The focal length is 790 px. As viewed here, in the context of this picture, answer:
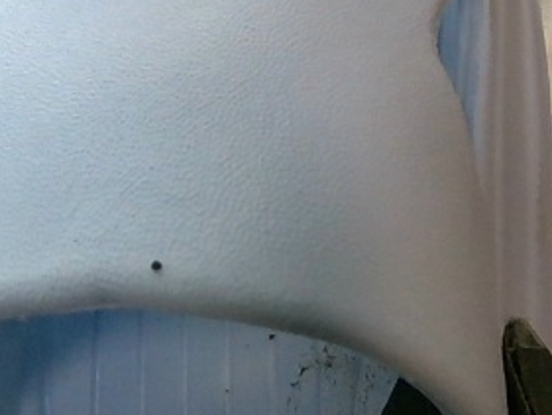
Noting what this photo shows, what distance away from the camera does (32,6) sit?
95 millimetres

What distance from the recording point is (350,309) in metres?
0.066

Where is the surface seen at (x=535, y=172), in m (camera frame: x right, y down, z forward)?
(0.035, -0.005, 0.103)

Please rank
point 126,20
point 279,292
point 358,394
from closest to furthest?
1. point 279,292
2. point 126,20
3. point 358,394

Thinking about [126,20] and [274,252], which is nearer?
[274,252]

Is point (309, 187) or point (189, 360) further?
point (189, 360)

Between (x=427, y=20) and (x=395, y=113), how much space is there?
16mm

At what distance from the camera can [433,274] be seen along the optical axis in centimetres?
7.1

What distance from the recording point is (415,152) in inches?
3.02

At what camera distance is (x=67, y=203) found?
0.250ft

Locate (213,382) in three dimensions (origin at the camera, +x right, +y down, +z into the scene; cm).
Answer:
(-0.9, 2.7, 12.5)

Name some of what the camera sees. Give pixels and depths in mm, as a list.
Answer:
- pale-blue slide (224, 93): 76 mm

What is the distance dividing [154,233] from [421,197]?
0.025m

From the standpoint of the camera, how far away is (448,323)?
0.229 feet

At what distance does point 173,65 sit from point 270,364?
61 mm

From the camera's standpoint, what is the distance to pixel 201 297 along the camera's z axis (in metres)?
0.067

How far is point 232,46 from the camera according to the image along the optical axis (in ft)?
0.259

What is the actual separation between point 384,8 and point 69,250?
0.134 ft
